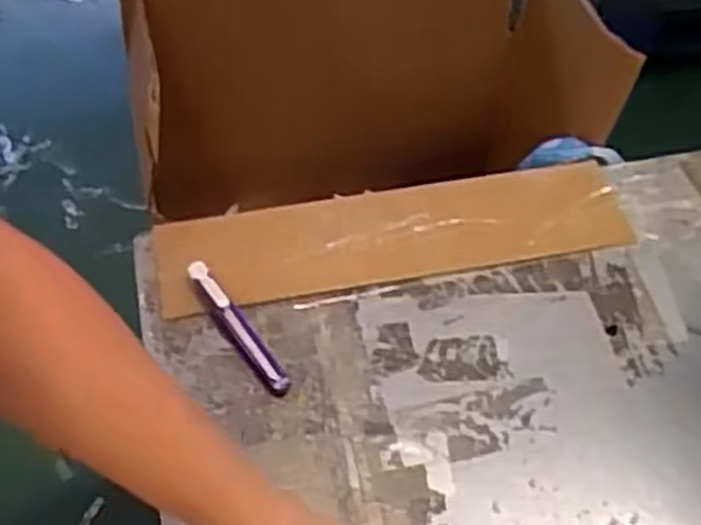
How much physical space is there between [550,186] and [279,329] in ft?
0.876

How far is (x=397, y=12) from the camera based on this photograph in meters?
0.831

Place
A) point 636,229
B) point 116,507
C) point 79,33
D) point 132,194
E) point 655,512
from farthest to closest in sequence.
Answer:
point 79,33 > point 132,194 > point 116,507 > point 636,229 > point 655,512

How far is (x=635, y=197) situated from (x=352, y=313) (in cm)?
26.9

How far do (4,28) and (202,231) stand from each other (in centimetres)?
145.7

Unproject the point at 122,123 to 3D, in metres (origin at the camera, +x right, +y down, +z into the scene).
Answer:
(-0.454, -0.276, 1.727)

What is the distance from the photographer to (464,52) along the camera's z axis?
879 mm

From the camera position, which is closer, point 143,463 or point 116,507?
point 143,463

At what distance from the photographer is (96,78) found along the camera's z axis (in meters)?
1.857

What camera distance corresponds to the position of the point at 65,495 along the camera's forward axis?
1.327 meters

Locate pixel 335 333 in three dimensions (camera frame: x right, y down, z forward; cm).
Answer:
(-1.1, 5.3, 65.6)

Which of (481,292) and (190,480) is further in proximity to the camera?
(481,292)

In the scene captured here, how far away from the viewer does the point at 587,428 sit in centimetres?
62.2

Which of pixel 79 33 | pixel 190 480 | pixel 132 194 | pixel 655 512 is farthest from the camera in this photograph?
pixel 79 33

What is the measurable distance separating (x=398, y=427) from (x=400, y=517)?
0.065m

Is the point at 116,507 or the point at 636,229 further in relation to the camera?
the point at 116,507

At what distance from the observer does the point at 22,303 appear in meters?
0.412

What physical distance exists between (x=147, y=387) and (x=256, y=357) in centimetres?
20.2

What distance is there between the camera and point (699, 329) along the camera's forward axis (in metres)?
0.677

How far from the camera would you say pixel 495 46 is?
0.891 metres

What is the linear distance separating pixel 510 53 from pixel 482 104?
0.190ft

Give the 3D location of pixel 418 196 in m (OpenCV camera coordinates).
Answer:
(0.056, -0.055, 0.727)

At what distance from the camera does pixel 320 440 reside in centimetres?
60.5
